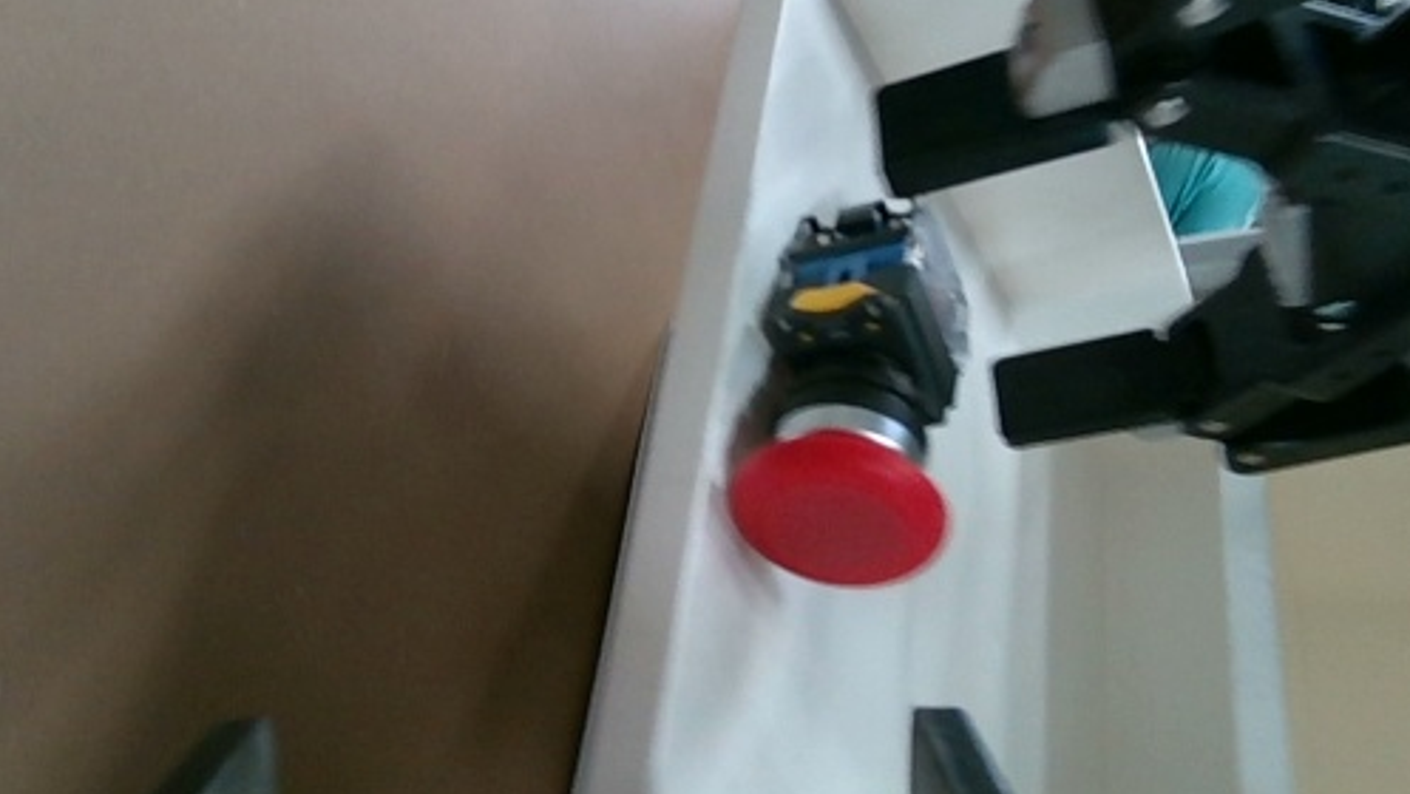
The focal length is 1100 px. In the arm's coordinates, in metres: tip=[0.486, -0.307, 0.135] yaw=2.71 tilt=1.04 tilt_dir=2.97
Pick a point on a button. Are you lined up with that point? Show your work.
Button: at (835, 514)
Where the gripper would land, going straight down: (54, 664)
Offset right in the image: about 0.050 m
Offset up in the image: about 0.032 m
Image right, in the arm's axes = (cos(yaw), sin(yaw)) = (cos(2.71), sin(2.71)) = (-0.908, 0.418)
Image up, in the arm's axes = (-sin(yaw), cos(yaw)) = (-0.418, -0.908)
Move = offset right * image right + offset up * image up = 0.050 * (-0.908, 0.418) + 0.032 * (-0.418, -0.908) = (-0.059, -0.008) m
Target = tip + move = (0.486, -0.307) + (-0.059, -0.008) = (0.427, -0.315) m
Distance to move = sqrt((-0.059)^2 + (-0.008)^2) = 0.060 m
Lined up (within 0.02 m)? 0.060 >= 0.02, so no
